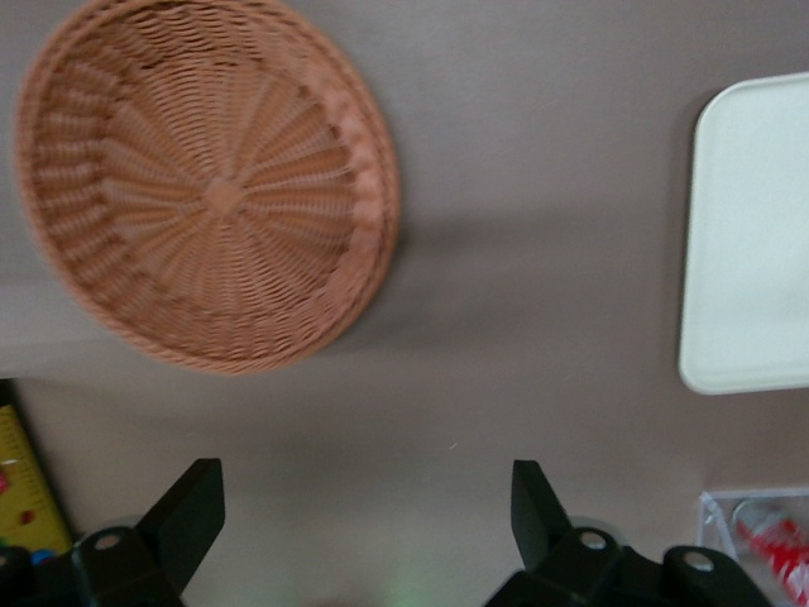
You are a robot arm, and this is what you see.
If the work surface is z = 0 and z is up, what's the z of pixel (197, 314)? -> roughly 2.0cm
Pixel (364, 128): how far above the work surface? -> roughly 5.1cm
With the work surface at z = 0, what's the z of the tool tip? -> roughly 29.0cm
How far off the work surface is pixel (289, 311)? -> roughly 1.6cm
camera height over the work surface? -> roughly 42.4cm
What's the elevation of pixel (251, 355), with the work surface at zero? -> roughly 5.2cm
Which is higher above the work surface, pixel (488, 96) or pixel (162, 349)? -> pixel (162, 349)
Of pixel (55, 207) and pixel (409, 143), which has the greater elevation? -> pixel (55, 207)
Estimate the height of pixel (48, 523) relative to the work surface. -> roughly 3.4cm
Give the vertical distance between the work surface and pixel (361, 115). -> roughly 5.5cm
